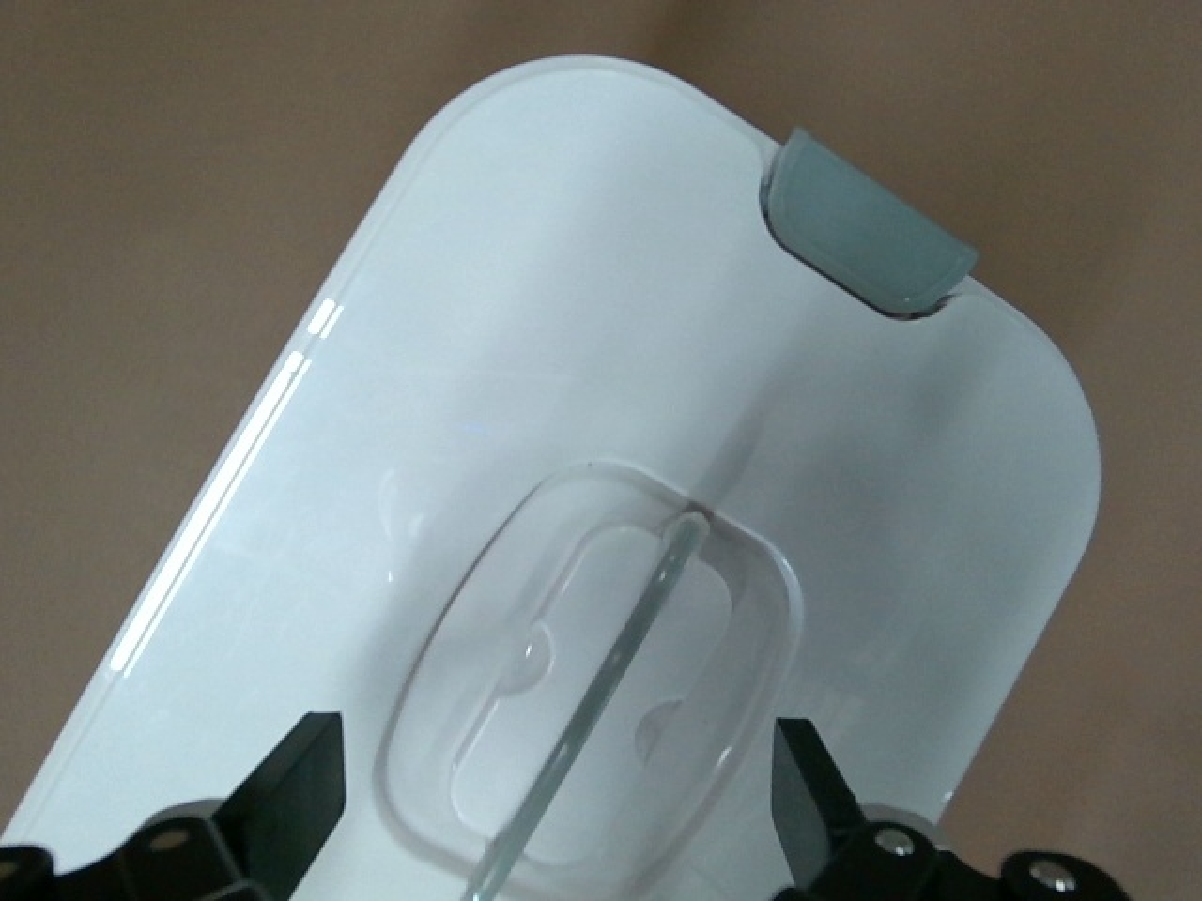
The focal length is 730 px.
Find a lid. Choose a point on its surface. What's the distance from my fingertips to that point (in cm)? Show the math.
Where the fingertips would meet: at (561, 733), depth ≈ 16.4 cm
Lid: at (566, 338), depth ≈ 20.7 cm
Ahead = object depth - fingertip depth = 20.7 - 16.4 = 4.3 cm
Right of the fingertips ≈ -0.1 cm
Down from the fingertips ≈ -9.6 cm
Straight-line distance = √(ahead² + right² + down²) = √(4.3² + (-0.1)² + (-9.6)²) = 10.5 cm
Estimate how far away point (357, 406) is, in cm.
18.9
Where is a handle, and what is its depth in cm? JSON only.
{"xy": [605, 686], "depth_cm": 21.4}
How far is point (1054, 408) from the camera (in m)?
0.226
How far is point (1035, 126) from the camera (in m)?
0.344
